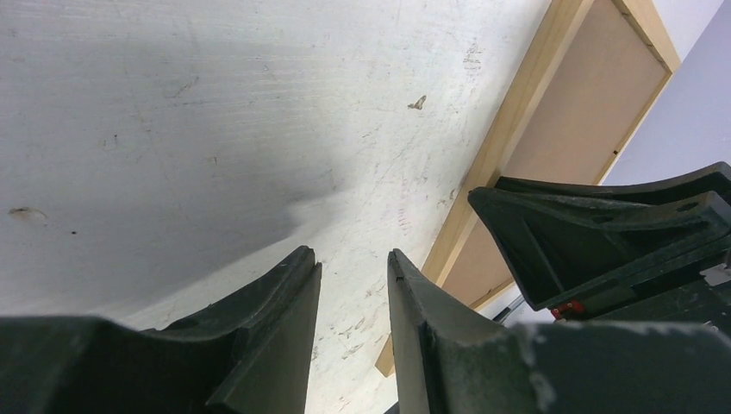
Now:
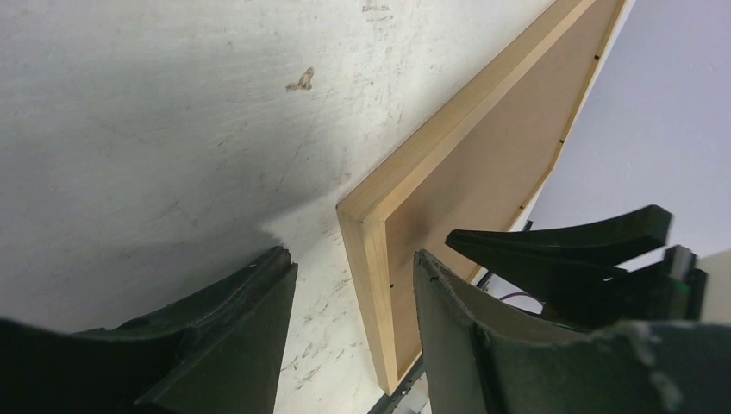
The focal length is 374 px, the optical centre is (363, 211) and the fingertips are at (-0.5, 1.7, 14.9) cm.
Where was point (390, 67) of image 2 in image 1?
[470, 103]
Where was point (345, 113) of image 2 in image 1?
[435, 131]
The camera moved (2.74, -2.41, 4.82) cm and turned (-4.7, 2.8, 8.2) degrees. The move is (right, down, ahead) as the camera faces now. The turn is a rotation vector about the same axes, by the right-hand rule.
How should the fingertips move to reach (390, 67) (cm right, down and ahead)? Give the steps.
Match in image 1: (470, 103)
Lens distortion: small
With the camera's turn undone = (470, 103) rotated by (4.7, -2.8, -8.2) degrees = (434, 57)
Disparity in x = 434 - 390 = 44 px
Pixels from centre = 434 - 363 = 71 px
Depth = (focal length · move right - pixels from centre · move ahead) / disparity = (374 · 2.74 - 71 · 4.82) / 44 = (1024.76 - 342.22) / 44 = 682.54 / 44 = 15.5 cm
Right of the camera = (x - centre x) · depth / focal length = (390 - 363) · 15.5 / 374 = 1.1 cm
Down from the camera = (y - centre y) · depth / focal length = (67 - 211) · 15.5 / 374 = -6.0 cm
Offset = (right, down, depth) - fingertips = (1.1, -6.0, 15.5) - (-0.5, 1.7, 14.9) = (1.6, -7.7, 0.6) cm
Between the fingers? no
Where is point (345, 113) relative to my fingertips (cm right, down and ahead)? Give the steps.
Match in image 1: (435, 131)
Lens distortion: small
With the camera's turn undone = (435, 131) rotated by (4.7, -2.8, -8.2) degrees = (403, 91)
Disparity in x = 403 - 345 = 58 px
Pixels from centre = 403 - 363 = 40 px
Depth = (focal length · move right - pixels from centre · move ahead) / disparity = (374 · 2.74 - 40 · 4.82) / 58 = (1024.76 - 192.8) / 58 = 831.96 / 58 = 14.3 cm
Right of the camera = (x - centre x) · depth / focal length = (345 - 363) · 14.3 / 374 = -0.7 cm
Down from the camera = (y - centre y) · depth / focal length = (113 - 211) · 14.3 / 374 = -3.7 cm
Offset = (right, down, depth) - fingertips = (-0.7, -3.7, 14.3) - (-0.5, 1.7, 14.9) = (-0.2, -5.4, -0.6) cm
Between the fingers? no
